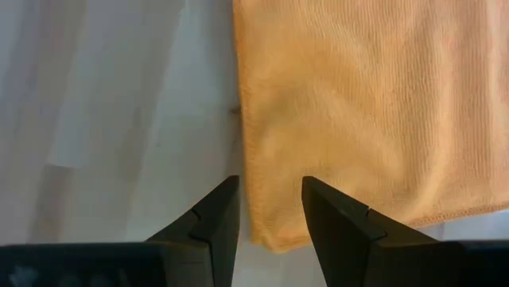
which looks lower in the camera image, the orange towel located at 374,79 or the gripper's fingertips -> the gripper's fingertips
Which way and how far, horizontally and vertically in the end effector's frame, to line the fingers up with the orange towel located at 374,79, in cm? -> right 6.0 cm; up 3.8 cm
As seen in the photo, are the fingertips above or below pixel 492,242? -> above
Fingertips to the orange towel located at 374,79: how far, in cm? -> 9.2 cm
